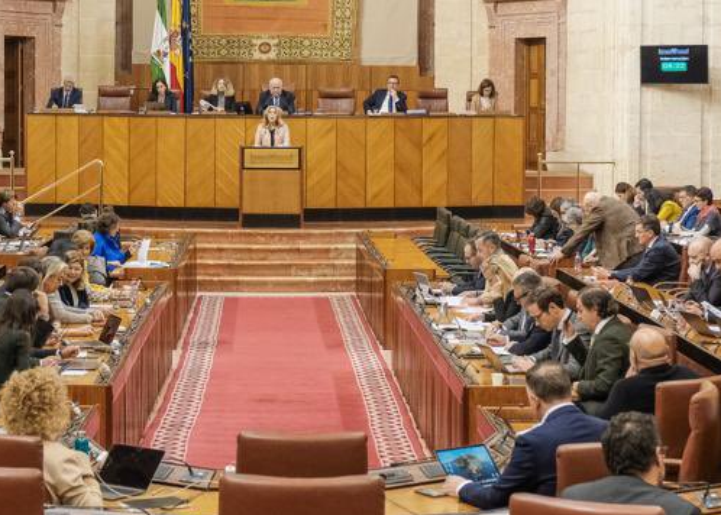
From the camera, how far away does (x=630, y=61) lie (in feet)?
59.6

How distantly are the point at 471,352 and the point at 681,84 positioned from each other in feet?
34.1

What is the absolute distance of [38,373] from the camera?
5.17 meters

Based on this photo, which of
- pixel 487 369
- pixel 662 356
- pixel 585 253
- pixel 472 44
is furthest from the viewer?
pixel 472 44

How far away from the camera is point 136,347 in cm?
914

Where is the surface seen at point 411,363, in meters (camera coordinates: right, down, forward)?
(0.34, 0.72, 10.36)

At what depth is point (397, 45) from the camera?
22.9 m

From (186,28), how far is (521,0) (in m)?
4.72

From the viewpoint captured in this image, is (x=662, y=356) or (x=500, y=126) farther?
(x=500, y=126)

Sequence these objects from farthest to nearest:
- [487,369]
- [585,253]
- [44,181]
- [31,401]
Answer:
[44,181] → [585,253] → [487,369] → [31,401]

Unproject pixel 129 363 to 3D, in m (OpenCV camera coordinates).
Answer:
(-1.31, 0.61, 8.63)

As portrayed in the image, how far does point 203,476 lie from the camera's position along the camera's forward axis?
5.44 meters

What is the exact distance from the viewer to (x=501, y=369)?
801 cm

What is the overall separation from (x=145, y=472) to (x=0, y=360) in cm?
259

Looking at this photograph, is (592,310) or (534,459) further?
(592,310)

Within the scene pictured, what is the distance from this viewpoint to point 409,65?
74.9 ft

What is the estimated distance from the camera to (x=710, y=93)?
59.7 ft

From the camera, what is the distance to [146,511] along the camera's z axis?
502 cm

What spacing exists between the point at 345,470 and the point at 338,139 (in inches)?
530

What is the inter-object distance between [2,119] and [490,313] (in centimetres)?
1190

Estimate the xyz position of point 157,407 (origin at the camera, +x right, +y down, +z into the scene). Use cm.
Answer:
(-139, 103, 1043)

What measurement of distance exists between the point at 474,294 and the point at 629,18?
828 cm
